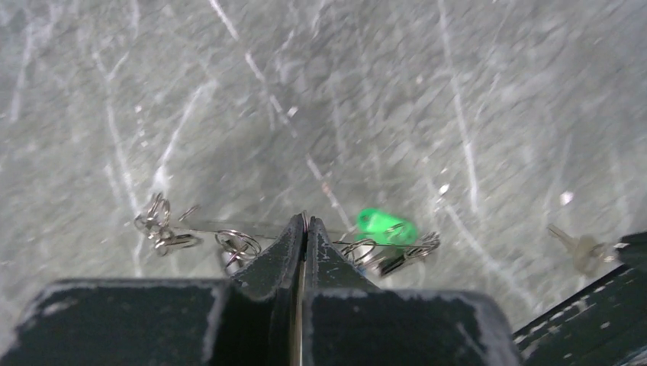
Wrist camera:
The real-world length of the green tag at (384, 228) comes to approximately 5 cm.
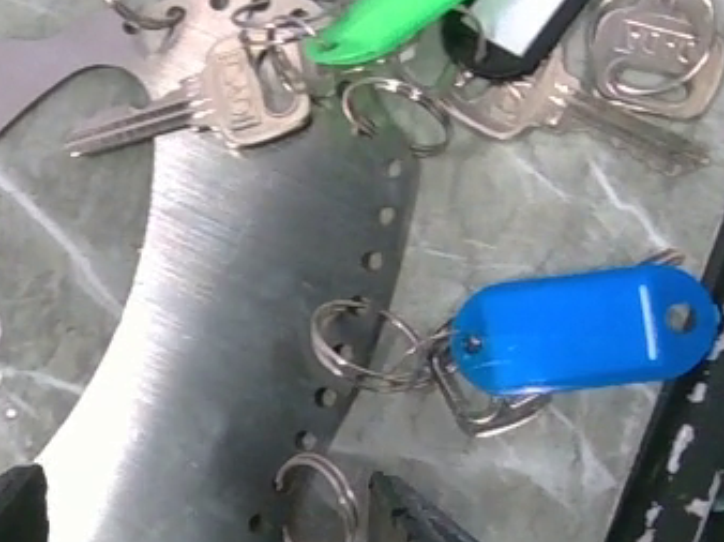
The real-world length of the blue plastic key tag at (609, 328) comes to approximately 5 cm.
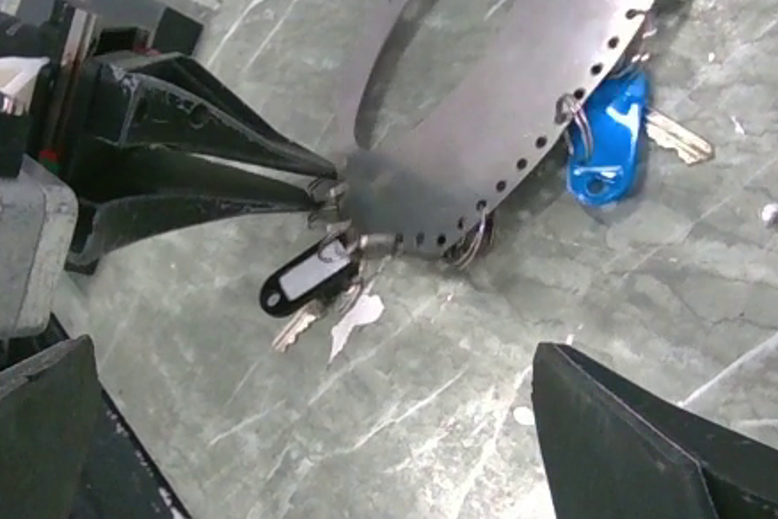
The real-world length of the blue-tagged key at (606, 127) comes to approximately 4 cm.
